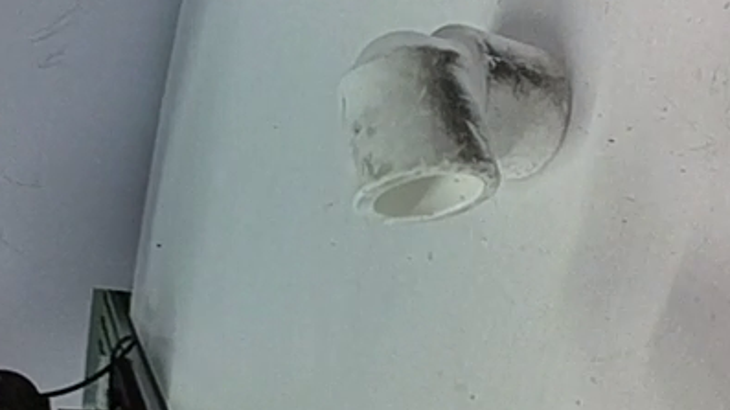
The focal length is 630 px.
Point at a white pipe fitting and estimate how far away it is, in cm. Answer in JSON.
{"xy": [455, 111], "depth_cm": 13.0}
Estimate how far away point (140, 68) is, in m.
0.586
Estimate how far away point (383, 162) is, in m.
0.130
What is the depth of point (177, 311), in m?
0.446
